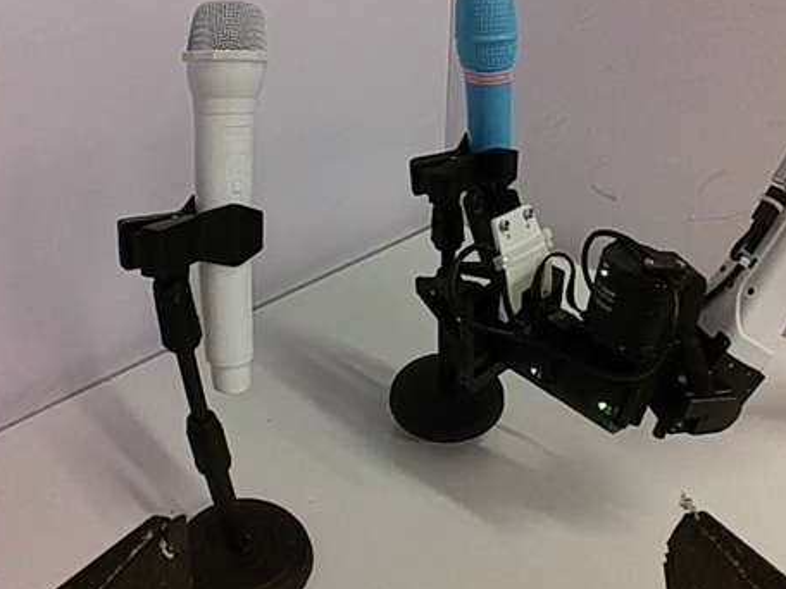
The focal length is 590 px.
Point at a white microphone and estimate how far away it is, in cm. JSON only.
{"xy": [226, 49], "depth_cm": 28.3}
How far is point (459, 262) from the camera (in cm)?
42.1
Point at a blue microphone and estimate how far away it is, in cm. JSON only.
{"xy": [486, 31], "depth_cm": 38.1}
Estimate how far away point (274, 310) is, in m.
0.74
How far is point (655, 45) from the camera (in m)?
0.75
